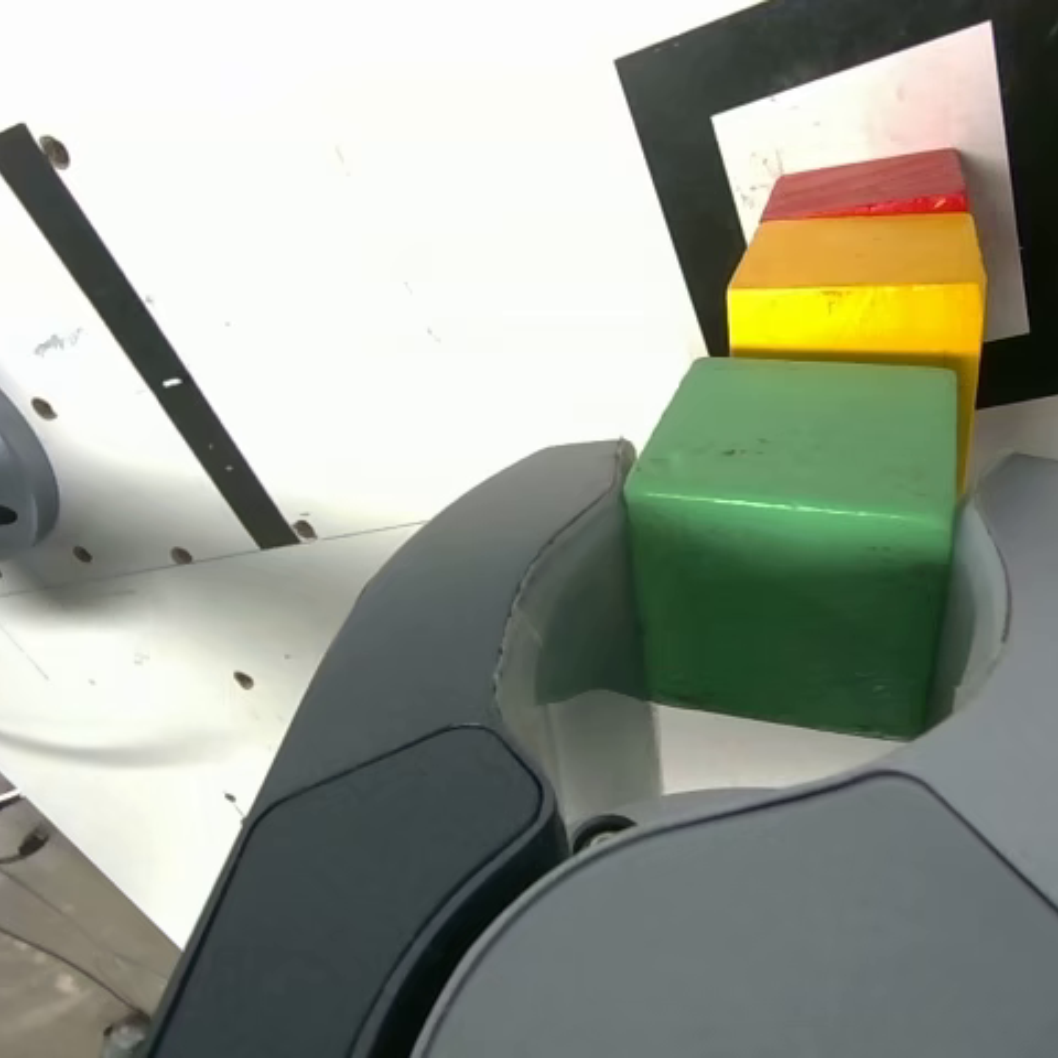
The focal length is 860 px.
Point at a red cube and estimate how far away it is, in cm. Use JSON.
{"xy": [865, 188], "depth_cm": 17.7}
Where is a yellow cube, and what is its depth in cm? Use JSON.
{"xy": [856, 309], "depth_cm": 13.3}
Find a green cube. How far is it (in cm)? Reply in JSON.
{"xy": [799, 541], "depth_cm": 10.4}
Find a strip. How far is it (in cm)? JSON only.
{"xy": [135, 331], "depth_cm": 27.8}
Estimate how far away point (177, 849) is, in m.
0.49
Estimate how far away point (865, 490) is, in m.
0.10
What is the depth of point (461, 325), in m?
0.25
